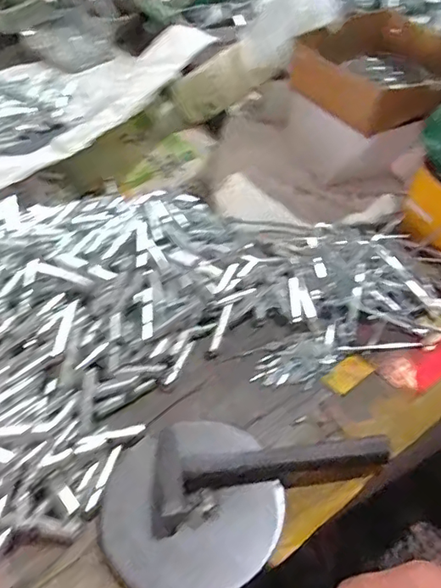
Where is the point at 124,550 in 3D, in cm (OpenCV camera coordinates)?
(-6.5, 17.2, 36.1)

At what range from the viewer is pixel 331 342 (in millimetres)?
492

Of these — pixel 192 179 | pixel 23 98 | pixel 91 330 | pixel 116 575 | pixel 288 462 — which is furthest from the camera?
pixel 23 98

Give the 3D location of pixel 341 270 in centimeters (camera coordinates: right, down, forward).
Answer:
(12.5, -2.5, 53.8)

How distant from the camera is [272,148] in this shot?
763 mm

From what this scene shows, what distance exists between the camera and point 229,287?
53.6cm

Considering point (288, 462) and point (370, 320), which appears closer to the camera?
point (288, 462)

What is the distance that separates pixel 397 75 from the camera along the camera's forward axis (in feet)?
2.276

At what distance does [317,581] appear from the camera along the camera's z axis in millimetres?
525

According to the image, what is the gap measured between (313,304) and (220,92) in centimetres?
38.4

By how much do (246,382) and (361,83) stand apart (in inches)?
14.40

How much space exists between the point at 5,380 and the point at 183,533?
180mm

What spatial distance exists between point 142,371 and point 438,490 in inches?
22.86

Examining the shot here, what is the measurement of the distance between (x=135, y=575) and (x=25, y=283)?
244mm

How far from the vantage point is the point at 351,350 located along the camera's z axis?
48.3 centimetres

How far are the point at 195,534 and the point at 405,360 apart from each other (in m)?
0.241

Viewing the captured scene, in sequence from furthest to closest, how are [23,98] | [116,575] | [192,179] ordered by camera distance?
[23,98] > [192,179] > [116,575]

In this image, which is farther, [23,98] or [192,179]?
[23,98]

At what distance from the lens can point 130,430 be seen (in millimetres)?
423

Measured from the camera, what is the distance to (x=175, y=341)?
0.481m

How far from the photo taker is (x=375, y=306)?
514mm

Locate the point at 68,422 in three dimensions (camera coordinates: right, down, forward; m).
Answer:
(-0.119, 0.100, 0.415)

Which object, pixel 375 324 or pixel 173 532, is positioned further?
pixel 375 324
